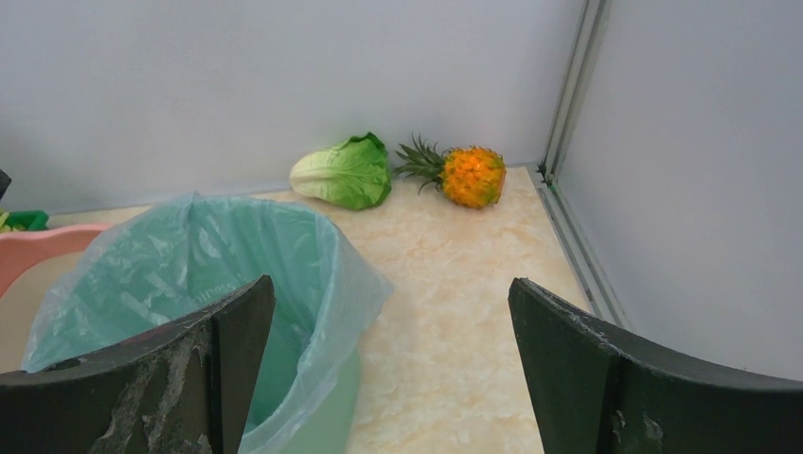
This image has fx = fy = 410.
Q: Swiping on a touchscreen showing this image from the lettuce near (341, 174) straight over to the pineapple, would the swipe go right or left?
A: right
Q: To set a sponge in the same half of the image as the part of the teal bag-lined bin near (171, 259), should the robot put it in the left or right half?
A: left
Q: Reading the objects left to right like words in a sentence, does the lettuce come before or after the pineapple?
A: before
